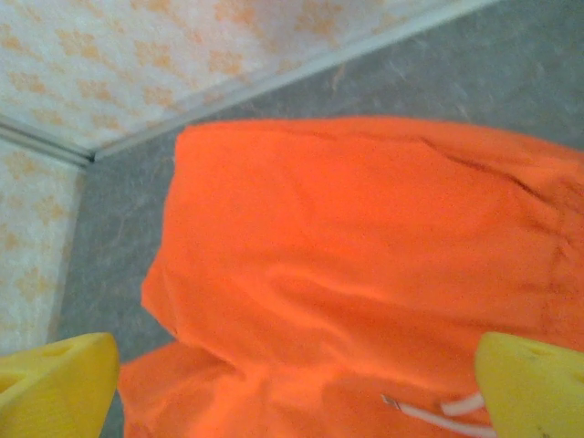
> Tell me: the spot at 265,106 or the spot at 447,207, which is nearer the camera? Tell me briefly.
Should be the spot at 447,207.
> Compared with the spot at 101,254, is the spot at 217,131 closer to the camera? Write 1 for yes and 0 for no.
1
> What's the distance from my viewpoint to the spot at 564,361 (centimeters)? Tell me briefly.
7.3cm.
> What's the z-distance of the spot at 559,307 from the camera (centimeters)? Answer in a sentence.
Its depth is about 24.4cm.
> Estimate the camera's range to the spot at 163,104. [centimeters] Tell me briefly.
57.6cm or so.
> If you stretched a string from the spot at 447,207 straight to the spot at 101,254, how long would it be (centimeters)? Tell me briefly.
About 54.6cm, straight-line.
